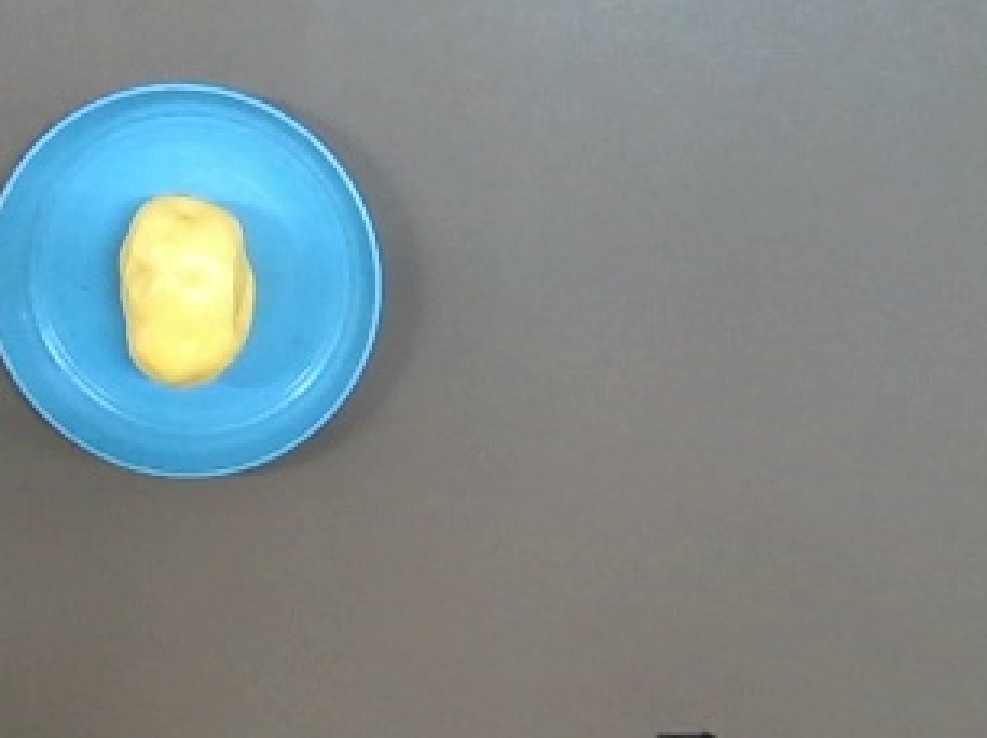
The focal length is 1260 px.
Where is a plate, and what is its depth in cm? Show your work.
Position in the image: (173, 137)
Endpoints: (182, 85), (182, 477)
Size in pixels = 477 - 85 = 392 px
Real size ~ 19.8 cm
Depth = focal length * real size / size in pixels = 1260 * 19.8 / 392 = 63.6 cm
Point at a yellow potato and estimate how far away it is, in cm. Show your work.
Position in the image: (186, 279)
Endpoints: (187, 199), (187, 383)
Size in pixels = 383 - 199 = 184 px
Real size ~ 8.9 cm
Depth = focal length * real size / size in pixels = 1260 * 8.9 / 184 = 60.9 cm
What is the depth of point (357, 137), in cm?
62.9
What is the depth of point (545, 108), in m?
0.62
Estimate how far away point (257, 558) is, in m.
0.67
